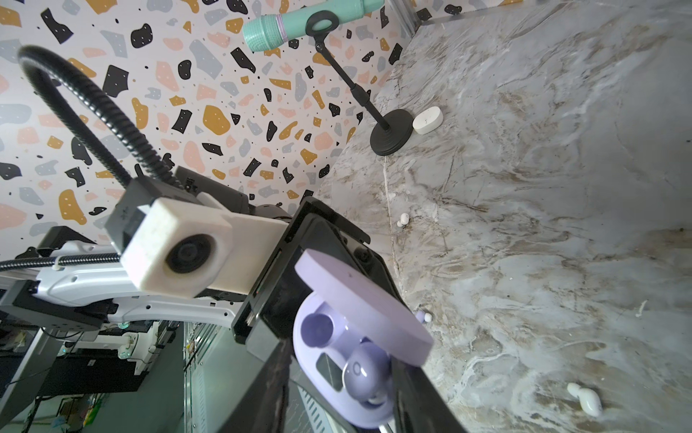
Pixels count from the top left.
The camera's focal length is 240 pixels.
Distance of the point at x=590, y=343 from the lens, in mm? Approximately 257 millimetres.
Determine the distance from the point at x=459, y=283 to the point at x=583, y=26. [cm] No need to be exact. Approximately 43 centimetres.
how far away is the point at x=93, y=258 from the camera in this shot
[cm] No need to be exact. Approximately 28 centimetres.
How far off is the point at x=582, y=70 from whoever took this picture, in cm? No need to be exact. Approximately 36 centimetres.
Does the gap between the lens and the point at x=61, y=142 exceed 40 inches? No.
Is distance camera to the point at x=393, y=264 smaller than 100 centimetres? Yes.
